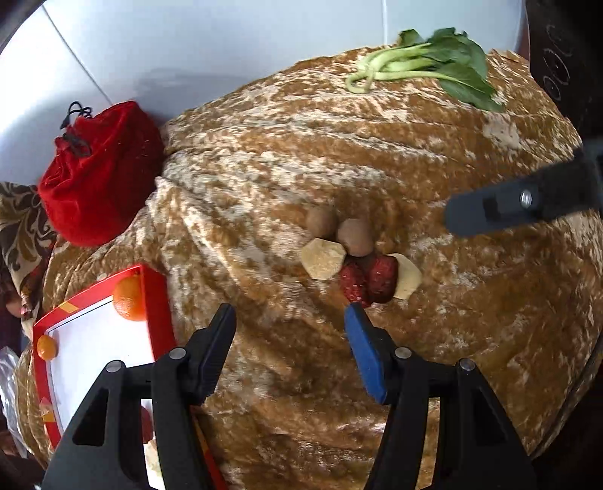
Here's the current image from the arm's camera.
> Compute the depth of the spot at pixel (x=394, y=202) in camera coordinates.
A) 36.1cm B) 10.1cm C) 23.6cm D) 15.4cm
D
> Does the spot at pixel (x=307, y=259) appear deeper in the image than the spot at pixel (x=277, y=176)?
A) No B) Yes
A
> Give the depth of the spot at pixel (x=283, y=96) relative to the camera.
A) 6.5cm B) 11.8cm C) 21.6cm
C
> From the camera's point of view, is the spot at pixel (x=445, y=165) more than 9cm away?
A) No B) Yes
B
